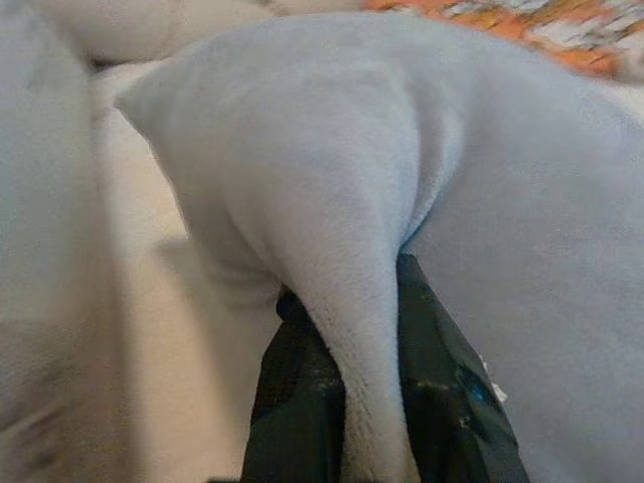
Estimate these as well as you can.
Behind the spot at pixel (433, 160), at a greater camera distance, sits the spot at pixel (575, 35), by seven hundred seventeen millimetres.
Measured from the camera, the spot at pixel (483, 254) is one hundred one millimetres away.
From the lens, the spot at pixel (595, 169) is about one hundred sixteen millimetres away.
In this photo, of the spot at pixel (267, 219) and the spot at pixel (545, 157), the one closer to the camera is the spot at pixel (267, 219).
